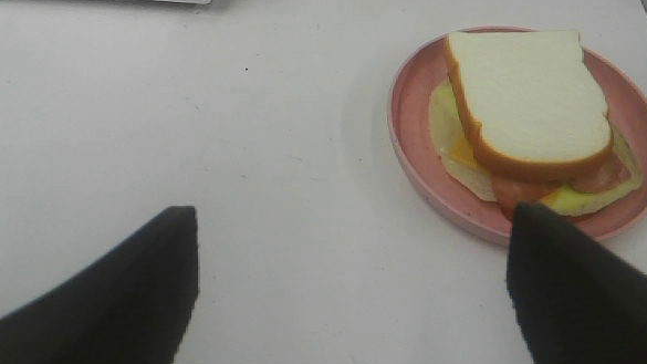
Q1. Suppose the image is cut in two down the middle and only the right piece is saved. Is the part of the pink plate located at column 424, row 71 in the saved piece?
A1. Yes

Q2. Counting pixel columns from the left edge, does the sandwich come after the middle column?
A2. Yes

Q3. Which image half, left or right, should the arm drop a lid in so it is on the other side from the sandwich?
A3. Left

